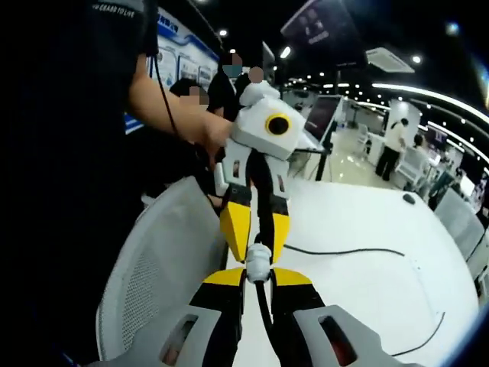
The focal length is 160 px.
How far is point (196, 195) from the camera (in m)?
0.352
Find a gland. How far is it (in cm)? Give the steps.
Pixel: (260, 261)
Edge pixels: (245, 263), (270, 263)
Size in pixels = 270 - 245 = 25 px
Real size: about 1.9 cm
Distance = focal length * real size / size in pixels = 160 * 1.9 / 25 = 12.2 cm
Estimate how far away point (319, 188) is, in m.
0.630
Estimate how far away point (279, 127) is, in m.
0.159
